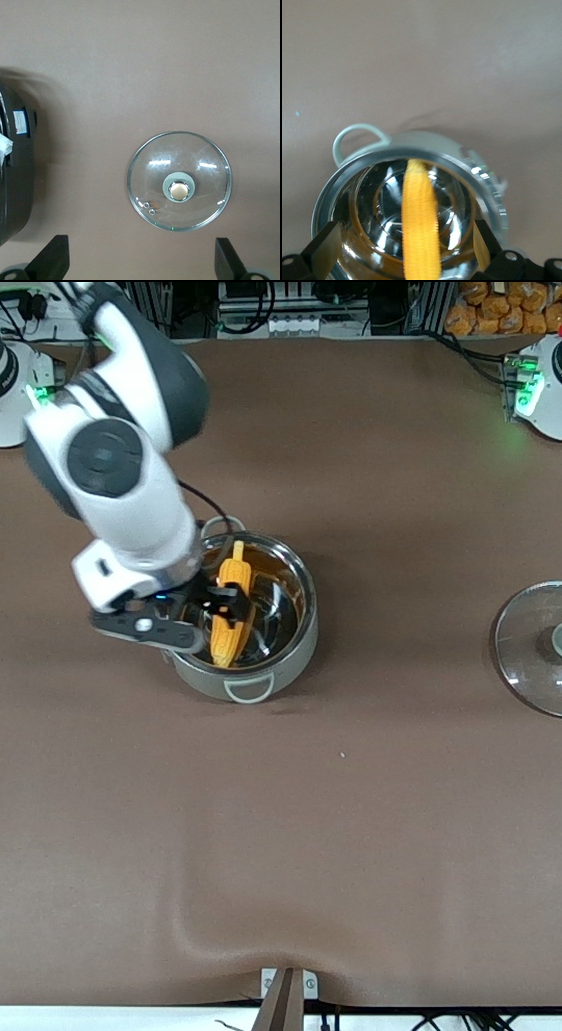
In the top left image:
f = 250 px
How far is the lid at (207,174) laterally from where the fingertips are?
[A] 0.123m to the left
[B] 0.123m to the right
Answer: B
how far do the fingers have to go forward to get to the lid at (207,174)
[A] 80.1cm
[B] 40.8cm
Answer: B
